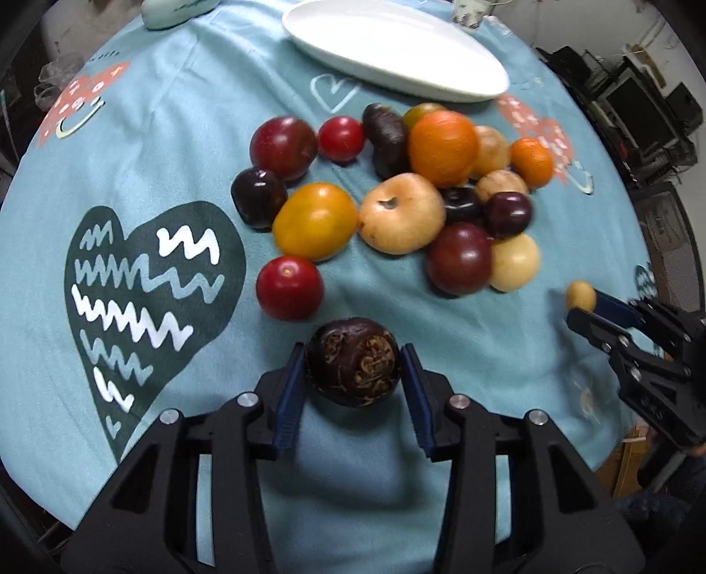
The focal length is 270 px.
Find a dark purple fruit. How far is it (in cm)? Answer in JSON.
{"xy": [353, 367], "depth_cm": 10.2}
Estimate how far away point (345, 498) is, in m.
0.107
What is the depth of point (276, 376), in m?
0.092
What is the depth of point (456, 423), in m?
0.069
